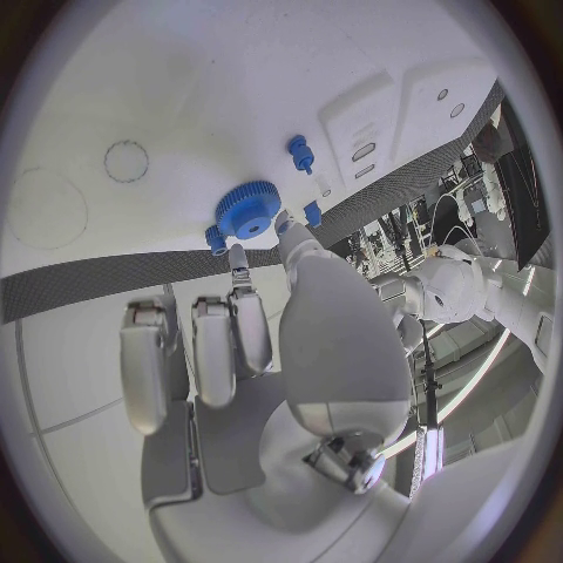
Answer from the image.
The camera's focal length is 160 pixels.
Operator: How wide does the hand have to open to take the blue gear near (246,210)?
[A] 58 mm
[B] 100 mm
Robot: A
